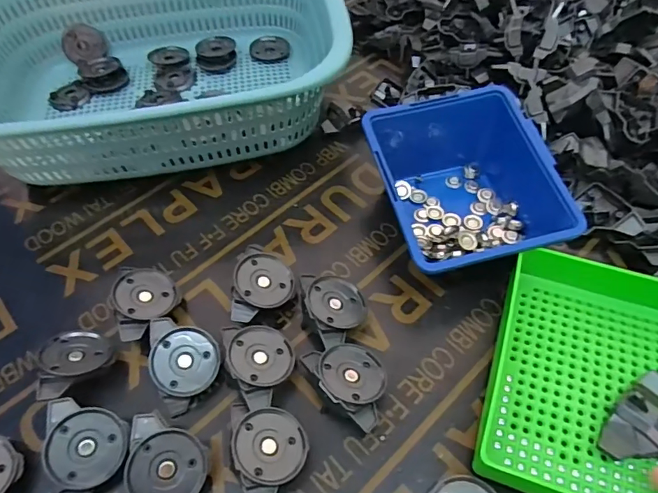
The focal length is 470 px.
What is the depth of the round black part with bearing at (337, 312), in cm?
32.8
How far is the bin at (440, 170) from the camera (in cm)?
35.6
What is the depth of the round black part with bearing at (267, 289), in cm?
33.9
